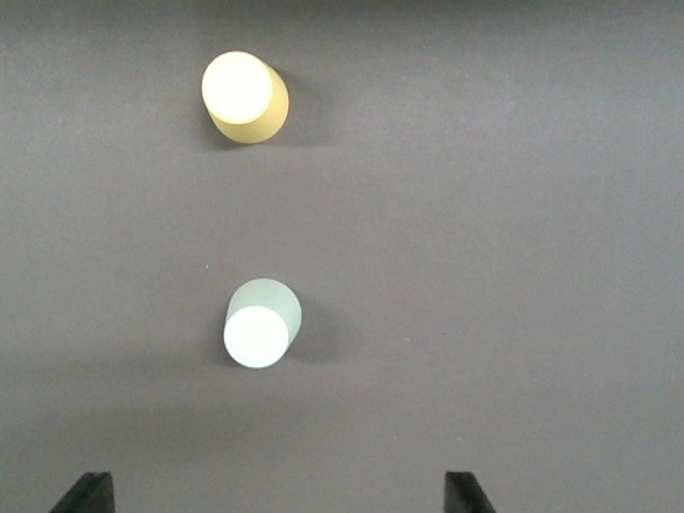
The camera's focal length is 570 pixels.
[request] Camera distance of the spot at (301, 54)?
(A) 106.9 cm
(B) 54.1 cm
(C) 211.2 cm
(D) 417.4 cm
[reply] B
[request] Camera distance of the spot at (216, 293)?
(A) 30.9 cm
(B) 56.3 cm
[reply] B
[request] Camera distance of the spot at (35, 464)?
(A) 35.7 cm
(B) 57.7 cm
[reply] B
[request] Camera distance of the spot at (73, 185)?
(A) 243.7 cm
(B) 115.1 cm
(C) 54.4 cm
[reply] C
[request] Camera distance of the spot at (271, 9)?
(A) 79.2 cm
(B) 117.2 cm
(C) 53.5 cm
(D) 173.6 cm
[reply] C
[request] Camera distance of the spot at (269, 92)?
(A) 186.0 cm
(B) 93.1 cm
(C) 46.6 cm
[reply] C
